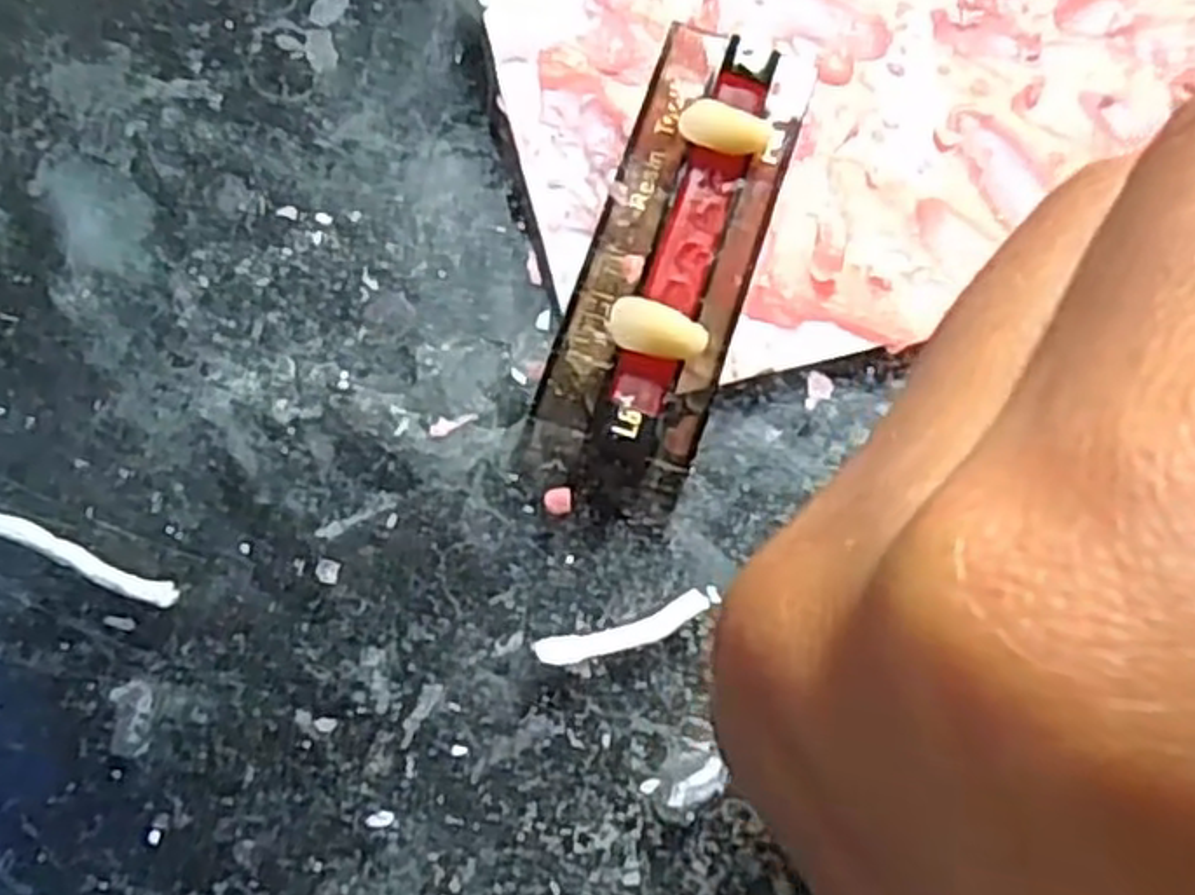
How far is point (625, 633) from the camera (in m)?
0.132
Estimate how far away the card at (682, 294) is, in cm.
14.7
